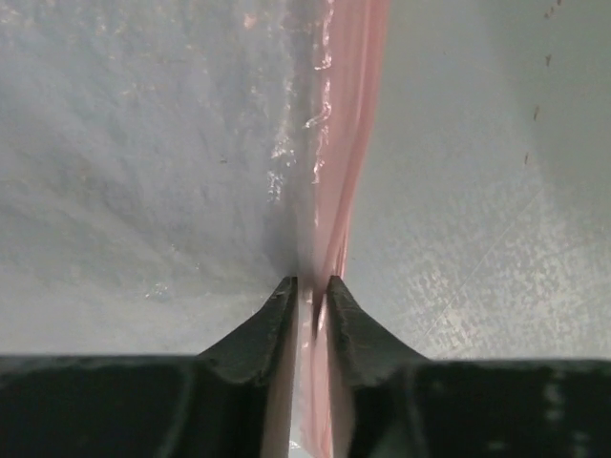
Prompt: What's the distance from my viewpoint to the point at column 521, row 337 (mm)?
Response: Close to 179 mm.

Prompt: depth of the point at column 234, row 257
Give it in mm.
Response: It's roughly 141 mm from the lens.

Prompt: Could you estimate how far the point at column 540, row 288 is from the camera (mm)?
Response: About 163 mm from the camera.

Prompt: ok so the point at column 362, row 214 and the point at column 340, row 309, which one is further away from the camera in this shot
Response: That would be the point at column 362, row 214.

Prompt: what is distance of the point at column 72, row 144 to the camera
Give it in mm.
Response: Depth: 115 mm.

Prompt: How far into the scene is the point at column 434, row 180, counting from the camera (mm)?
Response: 131 mm, roughly.

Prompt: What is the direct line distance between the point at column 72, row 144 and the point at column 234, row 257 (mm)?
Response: Just about 58 mm.

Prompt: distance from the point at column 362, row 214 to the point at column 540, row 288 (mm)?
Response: About 87 mm apart.

